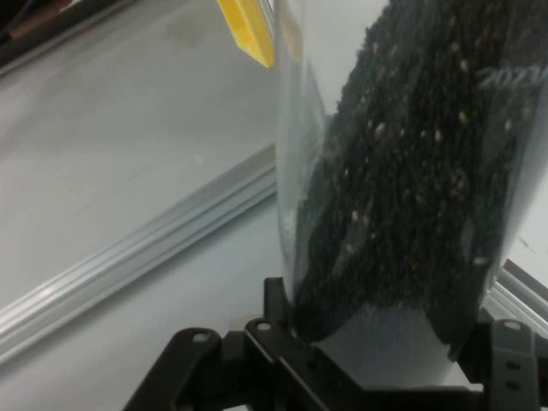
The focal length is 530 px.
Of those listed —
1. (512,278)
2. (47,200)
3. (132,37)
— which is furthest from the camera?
(132,37)

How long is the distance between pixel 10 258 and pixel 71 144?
1.236ft

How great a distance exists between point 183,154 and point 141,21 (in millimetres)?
855

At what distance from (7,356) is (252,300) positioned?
1.395 ft

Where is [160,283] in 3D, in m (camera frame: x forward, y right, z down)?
(0.914, -0.196, 0.135)

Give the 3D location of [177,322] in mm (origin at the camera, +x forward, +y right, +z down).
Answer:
(842, -153, 186)

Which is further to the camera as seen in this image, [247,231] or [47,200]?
[47,200]

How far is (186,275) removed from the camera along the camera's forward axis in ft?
2.975

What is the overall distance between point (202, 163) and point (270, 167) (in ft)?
0.765

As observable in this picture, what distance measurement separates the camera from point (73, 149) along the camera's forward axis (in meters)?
1.341

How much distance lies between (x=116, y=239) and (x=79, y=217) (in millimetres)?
223

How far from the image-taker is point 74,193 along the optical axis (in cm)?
120.1

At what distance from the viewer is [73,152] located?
1327mm

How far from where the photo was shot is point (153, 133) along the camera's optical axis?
4.195 ft

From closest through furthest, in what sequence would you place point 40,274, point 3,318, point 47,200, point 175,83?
point 3,318 → point 40,274 → point 47,200 → point 175,83

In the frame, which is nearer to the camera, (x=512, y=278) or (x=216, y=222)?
(x=512, y=278)

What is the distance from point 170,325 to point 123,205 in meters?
0.365

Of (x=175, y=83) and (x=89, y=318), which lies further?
(x=175, y=83)

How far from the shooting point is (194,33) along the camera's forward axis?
1.607 m

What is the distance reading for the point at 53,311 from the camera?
2.967ft

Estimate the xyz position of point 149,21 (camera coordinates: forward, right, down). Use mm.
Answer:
(1794, -418, -620)

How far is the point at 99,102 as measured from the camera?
4.860 feet

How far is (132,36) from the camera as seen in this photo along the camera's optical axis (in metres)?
1.748
